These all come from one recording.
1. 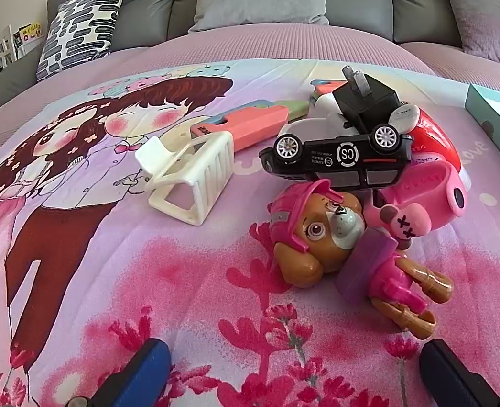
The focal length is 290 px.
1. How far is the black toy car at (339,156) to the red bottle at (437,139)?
2.4 inches.
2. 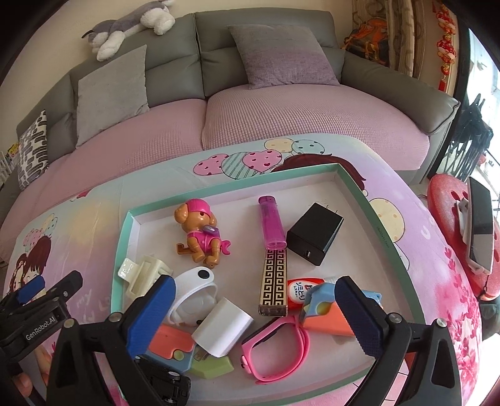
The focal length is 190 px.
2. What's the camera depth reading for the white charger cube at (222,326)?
4.7 inches.
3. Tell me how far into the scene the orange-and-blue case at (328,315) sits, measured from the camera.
4.9 inches.
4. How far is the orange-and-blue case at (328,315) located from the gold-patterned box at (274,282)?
2.0 inches.
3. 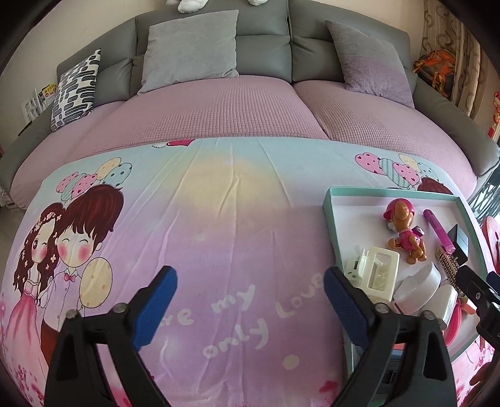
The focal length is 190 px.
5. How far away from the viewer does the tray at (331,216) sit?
7.1 inches.
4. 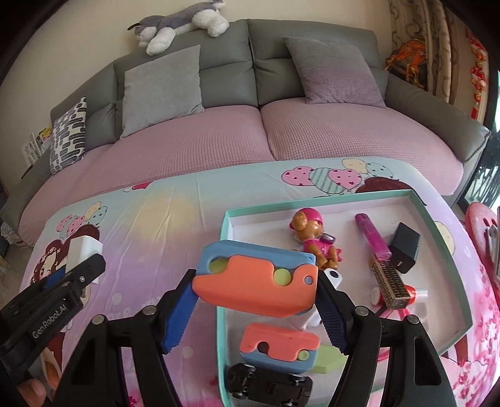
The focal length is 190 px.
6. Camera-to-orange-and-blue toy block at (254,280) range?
4.0 inches.
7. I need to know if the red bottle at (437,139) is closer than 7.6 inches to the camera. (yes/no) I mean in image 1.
Yes.
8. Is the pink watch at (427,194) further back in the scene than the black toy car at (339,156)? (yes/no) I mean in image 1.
No.
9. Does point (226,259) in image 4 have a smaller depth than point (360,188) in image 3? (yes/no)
Yes.
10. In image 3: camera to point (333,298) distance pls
3.7 inches.
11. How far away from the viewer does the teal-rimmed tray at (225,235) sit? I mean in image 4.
8.8 inches.
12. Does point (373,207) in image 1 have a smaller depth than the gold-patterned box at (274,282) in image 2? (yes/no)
Yes.
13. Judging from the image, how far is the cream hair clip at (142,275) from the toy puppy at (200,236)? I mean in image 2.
2.9 inches.
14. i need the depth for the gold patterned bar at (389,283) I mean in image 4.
5.5 inches.
